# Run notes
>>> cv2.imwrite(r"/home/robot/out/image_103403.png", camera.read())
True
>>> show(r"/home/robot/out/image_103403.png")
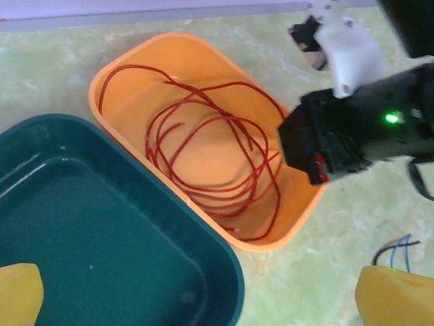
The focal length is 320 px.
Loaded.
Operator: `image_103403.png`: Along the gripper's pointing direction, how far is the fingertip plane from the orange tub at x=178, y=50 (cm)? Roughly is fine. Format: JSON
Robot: {"answer_cm": 32}
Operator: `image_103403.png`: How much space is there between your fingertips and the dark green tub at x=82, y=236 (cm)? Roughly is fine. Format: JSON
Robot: {"answer_cm": 24}
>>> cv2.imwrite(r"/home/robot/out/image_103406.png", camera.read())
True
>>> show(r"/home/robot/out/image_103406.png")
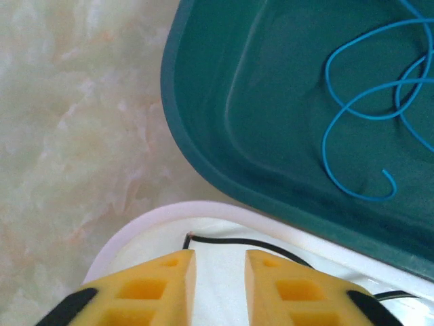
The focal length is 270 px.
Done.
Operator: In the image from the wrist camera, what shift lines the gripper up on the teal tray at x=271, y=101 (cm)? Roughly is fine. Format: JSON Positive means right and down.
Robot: {"right_cm": 3, "down_cm": -3}
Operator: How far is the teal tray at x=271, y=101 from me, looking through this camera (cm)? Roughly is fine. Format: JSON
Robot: {"answer_cm": 15}
